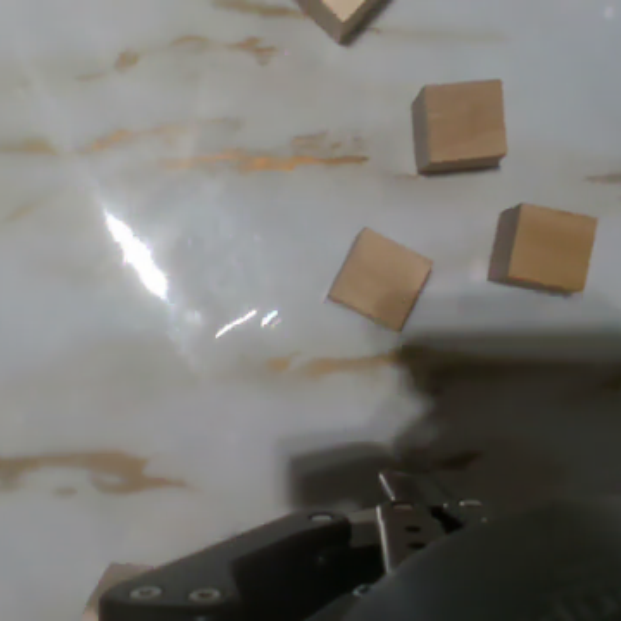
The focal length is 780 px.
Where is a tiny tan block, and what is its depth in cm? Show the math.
Pixel: (545, 235)
Edge pixels: (495, 239), (589, 258)
Size in the image = sqrt((589 - 495)**2 + (258 - 239)**2) = 96 px
True size ~ 3.7 cm
Depth = focal length * true size / size in the image = 780 * 3.7 / 96 = 30.1 cm
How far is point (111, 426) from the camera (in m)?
0.334
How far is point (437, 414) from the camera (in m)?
0.335
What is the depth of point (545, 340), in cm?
33.4
